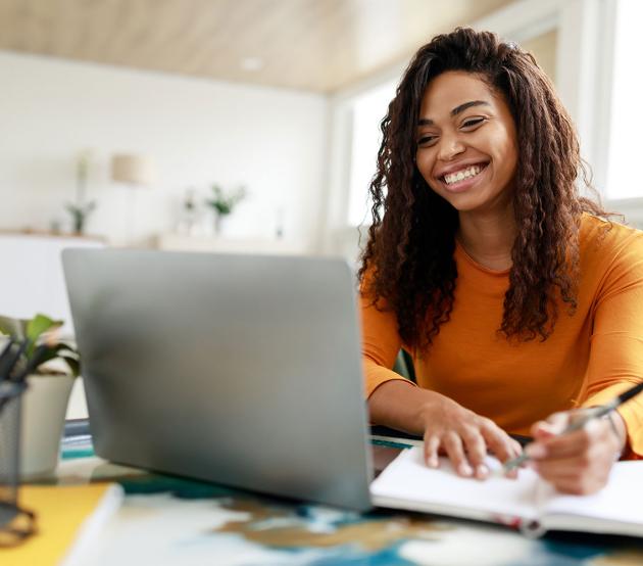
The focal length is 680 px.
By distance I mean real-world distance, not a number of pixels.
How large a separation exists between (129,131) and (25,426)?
242 inches

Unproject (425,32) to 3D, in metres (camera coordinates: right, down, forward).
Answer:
(0.78, -1.88, 5.09)

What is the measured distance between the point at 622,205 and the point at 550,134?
9.07 ft

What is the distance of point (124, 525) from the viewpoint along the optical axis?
549 millimetres

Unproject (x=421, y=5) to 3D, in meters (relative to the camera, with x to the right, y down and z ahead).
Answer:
(0.67, -1.86, 4.56)

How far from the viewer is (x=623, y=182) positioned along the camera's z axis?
12.4 feet

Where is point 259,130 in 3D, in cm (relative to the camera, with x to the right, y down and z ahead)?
(-62, -153, 682)

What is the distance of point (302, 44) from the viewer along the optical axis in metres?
5.43

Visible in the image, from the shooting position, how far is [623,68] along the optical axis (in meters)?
3.82

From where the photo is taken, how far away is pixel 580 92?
3910 millimetres

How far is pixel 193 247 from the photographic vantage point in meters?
6.32

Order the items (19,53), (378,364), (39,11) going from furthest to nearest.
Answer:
(19,53) > (39,11) > (378,364)

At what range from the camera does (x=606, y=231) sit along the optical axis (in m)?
1.20

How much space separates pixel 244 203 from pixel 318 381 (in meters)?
6.36

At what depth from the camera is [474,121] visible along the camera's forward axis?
1.22 metres

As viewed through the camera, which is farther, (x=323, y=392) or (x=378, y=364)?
(x=378, y=364)

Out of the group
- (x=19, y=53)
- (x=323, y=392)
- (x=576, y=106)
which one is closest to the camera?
(x=323, y=392)

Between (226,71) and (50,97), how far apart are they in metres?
1.59

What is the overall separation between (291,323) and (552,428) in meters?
0.26

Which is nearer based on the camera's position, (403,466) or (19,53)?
(403,466)

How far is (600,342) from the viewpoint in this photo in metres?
1.02

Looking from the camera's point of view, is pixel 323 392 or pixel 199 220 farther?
pixel 199 220

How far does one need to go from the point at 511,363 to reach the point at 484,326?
86 mm
